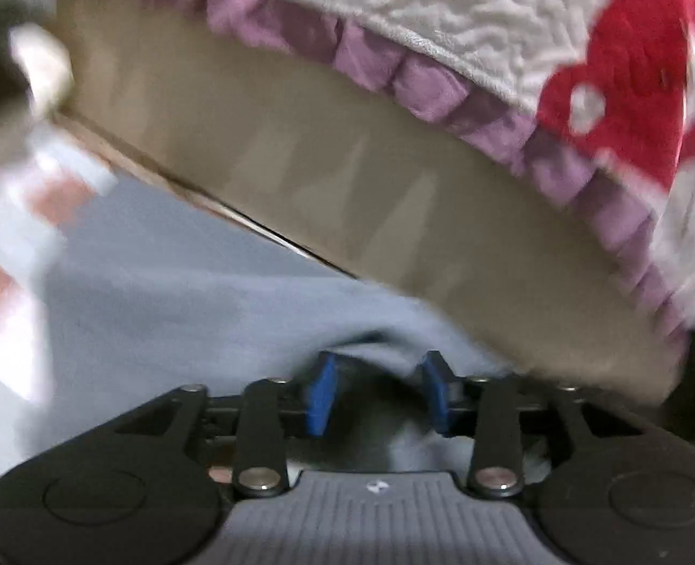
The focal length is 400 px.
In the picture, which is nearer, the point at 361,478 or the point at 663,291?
the point at 361,478

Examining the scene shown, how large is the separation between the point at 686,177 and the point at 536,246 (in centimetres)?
17.3

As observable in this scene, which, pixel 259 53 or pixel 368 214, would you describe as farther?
pixel 368 214

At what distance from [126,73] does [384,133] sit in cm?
27.6

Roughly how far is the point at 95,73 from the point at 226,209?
0.23 meters

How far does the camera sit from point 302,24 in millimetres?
274

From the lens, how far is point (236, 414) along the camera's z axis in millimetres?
88

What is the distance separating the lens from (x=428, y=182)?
35.3cm

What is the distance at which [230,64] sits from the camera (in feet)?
1.04

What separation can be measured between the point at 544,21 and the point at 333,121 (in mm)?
199

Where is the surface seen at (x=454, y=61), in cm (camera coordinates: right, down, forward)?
(8.1, -17.1, 27.3)

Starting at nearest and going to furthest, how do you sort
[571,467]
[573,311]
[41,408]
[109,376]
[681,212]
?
1. [571,467]
2. [41,408]
3. [109,376]
4. [681,212]
5. [573,311]

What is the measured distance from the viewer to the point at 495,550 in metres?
0.04

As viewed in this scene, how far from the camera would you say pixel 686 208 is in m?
0.29

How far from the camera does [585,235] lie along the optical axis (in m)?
0.34

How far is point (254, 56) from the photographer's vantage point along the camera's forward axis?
1.018ft

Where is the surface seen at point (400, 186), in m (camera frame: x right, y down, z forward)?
(0.048, -0.088, 0.361)
